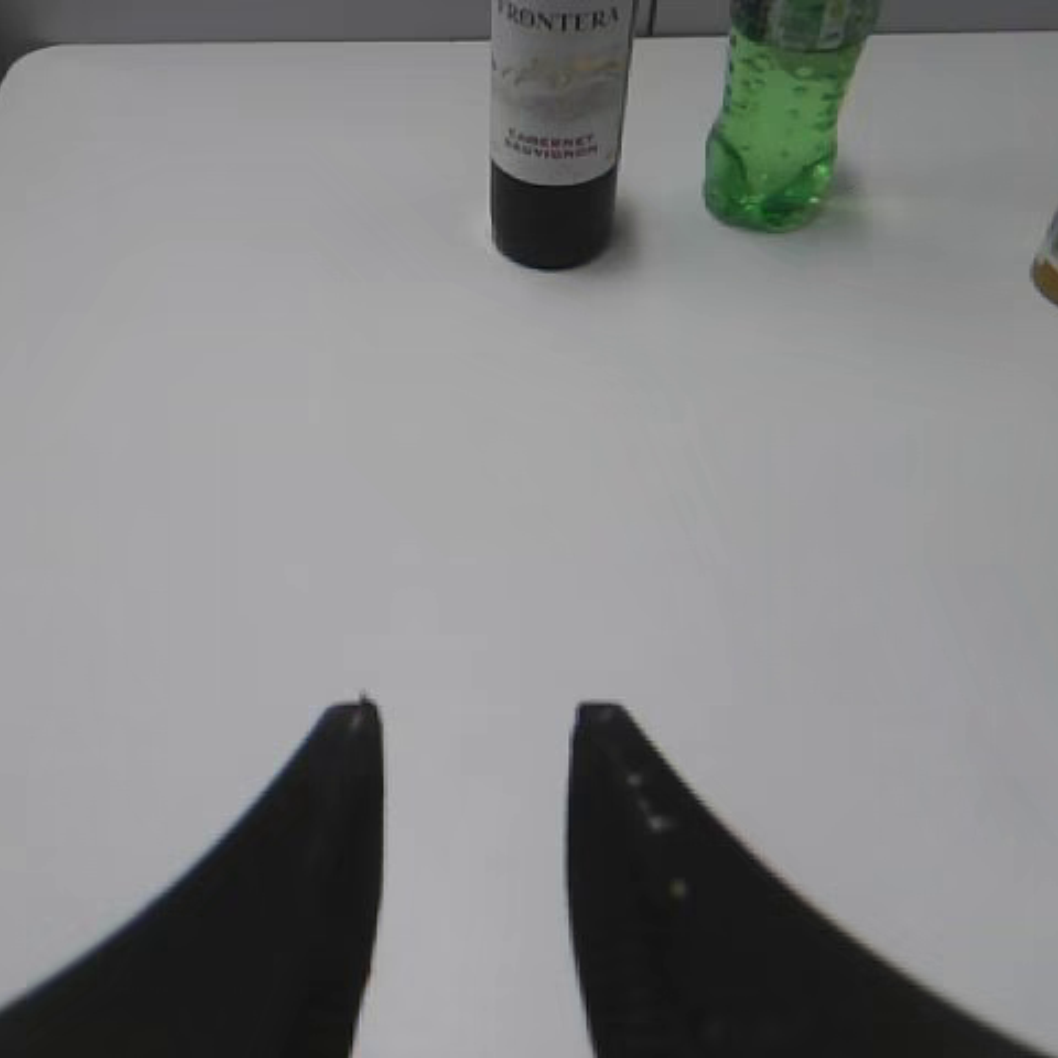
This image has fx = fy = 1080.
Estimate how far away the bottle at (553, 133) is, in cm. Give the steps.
Actual size ≈ 6.1 cm
Edge pixels: (492, 133), (620, 134)
Apparent size = √((620 − 492)² + (134 − 133)²) = 128 px
Distance = focal length × actual size ÷ apparent size = 1080 × 6.1 ÷ 128 = 51.5 cm
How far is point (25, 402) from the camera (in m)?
0.52
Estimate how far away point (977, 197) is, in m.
0.58
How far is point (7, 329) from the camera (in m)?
0.55
